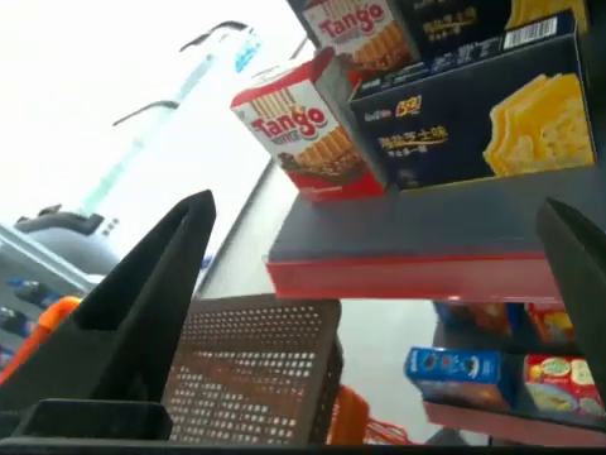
Between the dark blue box at (481,119) and the wafer box at (304,128), the object deeper in the scene is the wafer box.
In this image, the depth of the surface at (227,152) is roughly 252.6 cm.
The photo places the surface at (476,211) at a depth of 32.1 cm.
Between the surface at (77,365) and the surface at (477,309), the nearer to the camera turns out to be the surface at (77,365).
The distance between the lens and the surface at (592,108) is 31.9 cm.
The distance of the dark blue box at (481,119) from the wafer box at (304,128) is about 15.2 cm.
